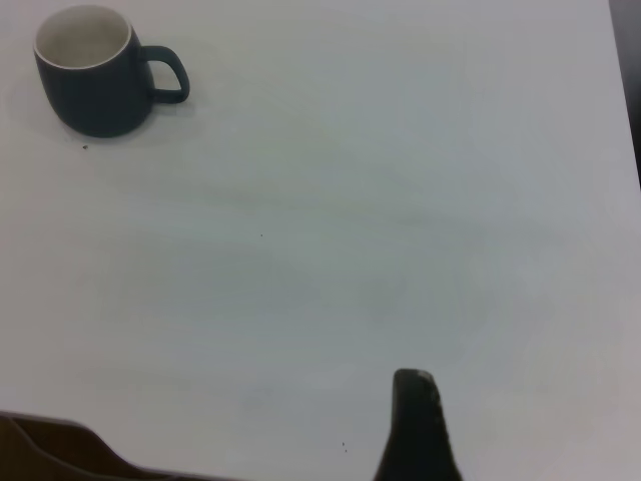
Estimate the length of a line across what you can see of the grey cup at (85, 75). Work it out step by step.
Real size: about 9.8 cm
Endpoints: (48, 98), (140, 44)
Apparent size = sqrt((140 - 48)^2 + (98 - 44)^2) = 107 px
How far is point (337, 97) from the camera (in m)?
0.61
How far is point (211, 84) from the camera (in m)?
0.61
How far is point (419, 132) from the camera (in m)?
0.59
